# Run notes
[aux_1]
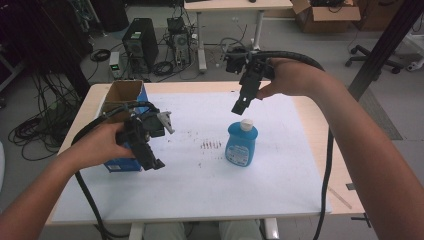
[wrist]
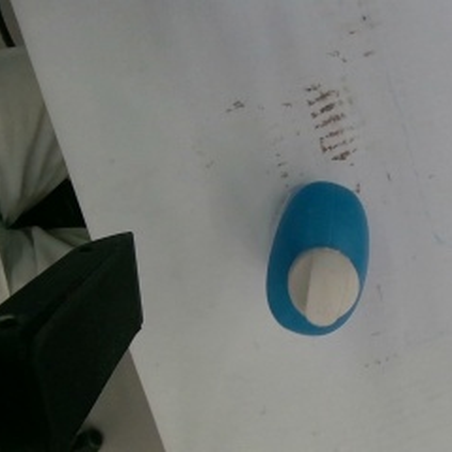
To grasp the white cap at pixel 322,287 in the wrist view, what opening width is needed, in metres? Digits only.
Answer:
0.032
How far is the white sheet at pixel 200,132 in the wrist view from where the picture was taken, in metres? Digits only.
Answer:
0.366
